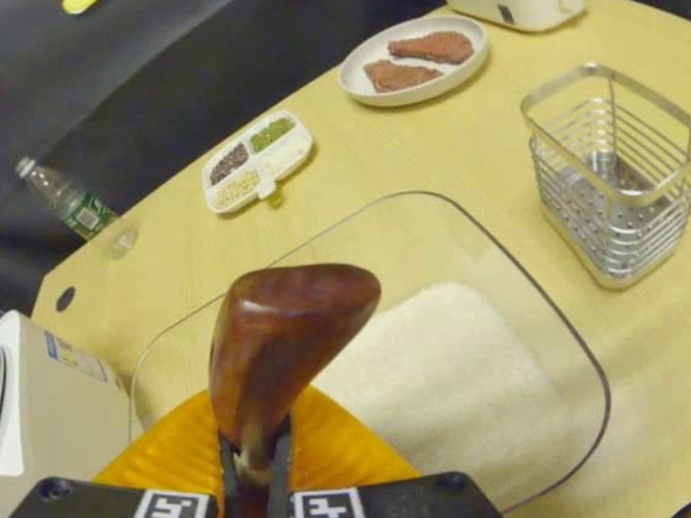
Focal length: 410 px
What is the distance between pixel <381, 107> and pixel <565, 374>, measured point to point? (in cm)
38.0 cm
Pixel <83, 94> is it farther from camera than pixel <520, 342>? Reply YES or NO.
YES
Give the depth of pixel <26, 197> relative to the camera. (in cm)
57.8 cm
Am I right that pixel <511, 412> is closer to the camera than pixel <381, 107>, or not? Reply YES or NO.
YES
So how far away from us is pixel <557, 343> in this picture? (in cm)
21.3 cm
